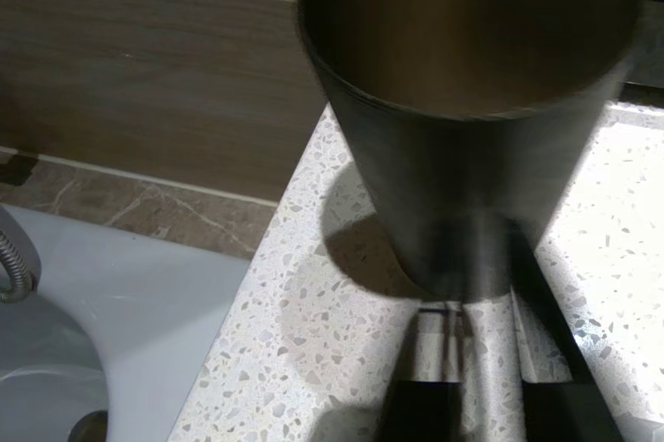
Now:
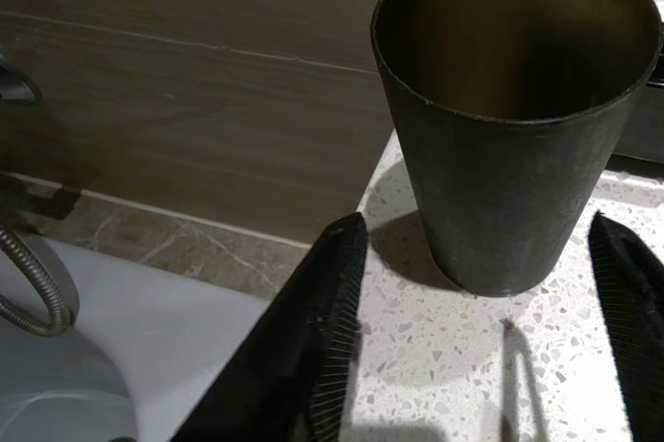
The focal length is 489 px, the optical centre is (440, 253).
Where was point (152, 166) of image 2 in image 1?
[111, 125]
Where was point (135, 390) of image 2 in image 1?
[105, 354]
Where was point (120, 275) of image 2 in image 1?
[84, 239]
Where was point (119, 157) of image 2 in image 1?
[75, 116]
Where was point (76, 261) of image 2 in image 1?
[36, 226]
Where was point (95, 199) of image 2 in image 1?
[53, 164]
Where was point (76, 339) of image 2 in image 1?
[40, 305]
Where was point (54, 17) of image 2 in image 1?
out of view
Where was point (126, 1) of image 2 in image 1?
out of view
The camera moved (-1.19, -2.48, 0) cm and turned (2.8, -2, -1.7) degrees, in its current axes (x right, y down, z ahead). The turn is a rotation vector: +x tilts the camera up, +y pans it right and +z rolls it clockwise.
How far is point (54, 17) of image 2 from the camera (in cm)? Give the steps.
In image 1: out of view, so can't triangulate
Depth by eye ≈ 33.9 cm
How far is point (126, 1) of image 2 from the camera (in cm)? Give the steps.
In image 1: out of view, so can't triangulate
Depth by eye ≈ 30.3 cm
